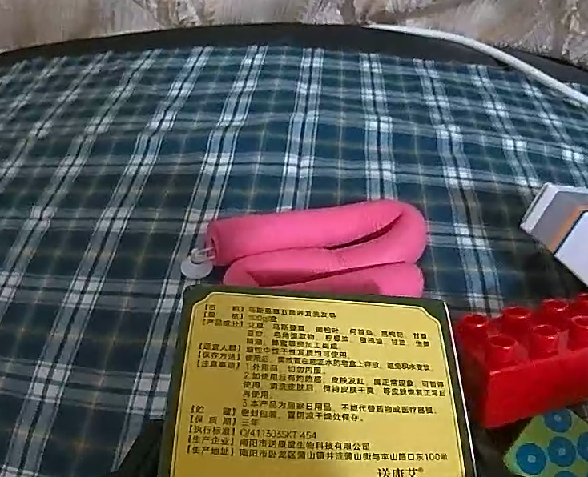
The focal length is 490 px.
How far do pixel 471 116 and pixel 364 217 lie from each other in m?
0.137

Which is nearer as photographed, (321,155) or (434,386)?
(434,386)

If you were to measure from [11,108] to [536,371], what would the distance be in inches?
12.82

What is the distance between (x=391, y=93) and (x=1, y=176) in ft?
0.740

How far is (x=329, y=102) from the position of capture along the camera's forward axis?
0.270 meters

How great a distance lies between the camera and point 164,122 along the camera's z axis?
25.7 centimetres

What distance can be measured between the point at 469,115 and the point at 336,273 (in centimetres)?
16.5

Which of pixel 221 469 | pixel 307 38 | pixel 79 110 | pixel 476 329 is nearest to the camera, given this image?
pixel 221 469

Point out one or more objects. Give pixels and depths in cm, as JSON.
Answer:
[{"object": "yellow box", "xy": [320, 421], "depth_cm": 9.4}]

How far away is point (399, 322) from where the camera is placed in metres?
0.113

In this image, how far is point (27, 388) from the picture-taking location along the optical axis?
14.4 centimetres

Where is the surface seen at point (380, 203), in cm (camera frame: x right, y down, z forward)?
(3.3, -1.3, 18.4)

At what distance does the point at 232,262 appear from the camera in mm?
160

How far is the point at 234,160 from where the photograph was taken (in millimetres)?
231

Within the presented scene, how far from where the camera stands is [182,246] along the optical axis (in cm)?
19.1

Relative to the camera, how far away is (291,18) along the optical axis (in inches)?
13.77

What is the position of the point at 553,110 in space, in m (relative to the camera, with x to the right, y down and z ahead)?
(0.170, -0.090, 0.288)

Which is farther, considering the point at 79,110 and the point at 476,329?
the point at 79,110
